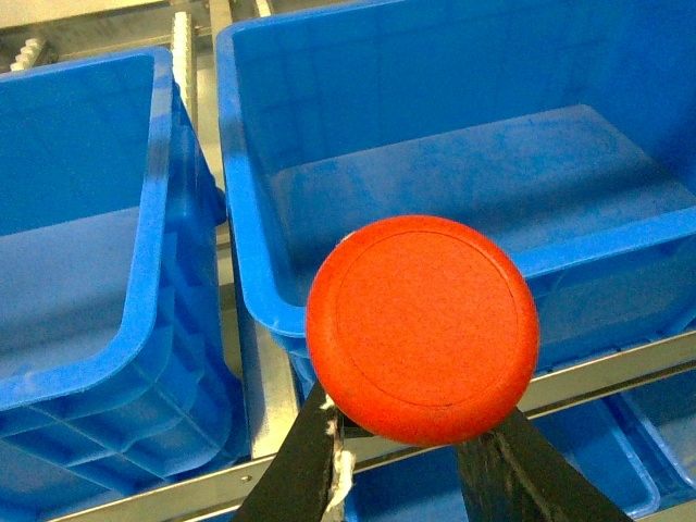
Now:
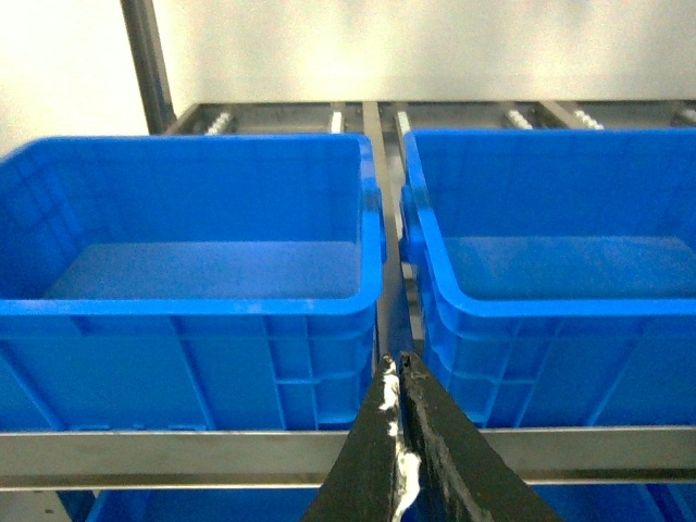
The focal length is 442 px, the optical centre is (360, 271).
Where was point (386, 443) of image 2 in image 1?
on the gripper
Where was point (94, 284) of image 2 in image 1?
out of view
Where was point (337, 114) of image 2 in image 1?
[180, 15]
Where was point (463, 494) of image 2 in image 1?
on the gripper
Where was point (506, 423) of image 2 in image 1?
hidden
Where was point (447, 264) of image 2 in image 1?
[259, 249]
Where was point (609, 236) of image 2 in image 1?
[512, 118]
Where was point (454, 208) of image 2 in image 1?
[318, 122]
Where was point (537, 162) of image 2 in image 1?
[407, 41]
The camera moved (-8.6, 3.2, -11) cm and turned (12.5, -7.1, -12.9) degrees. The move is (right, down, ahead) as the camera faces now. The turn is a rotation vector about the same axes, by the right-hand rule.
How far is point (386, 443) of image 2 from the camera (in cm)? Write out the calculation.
Match in image 1: it moves with the camera, so can't triangulate
Depth by eye ≈ 7.2 cm
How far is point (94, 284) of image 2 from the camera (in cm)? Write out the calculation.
Match in image 1: out of view, so can't triangulate
Depth by eye ≈ 55.2 cm
